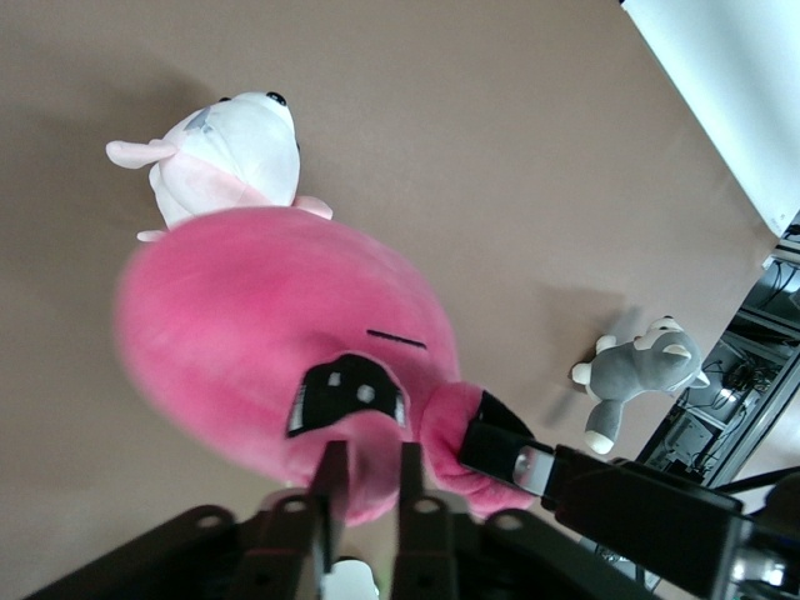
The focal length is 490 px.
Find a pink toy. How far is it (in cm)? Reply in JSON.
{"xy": [281, 334], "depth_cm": 22.5}
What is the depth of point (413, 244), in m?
0.632
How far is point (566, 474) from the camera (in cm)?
26.6
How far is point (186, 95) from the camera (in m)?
0.452
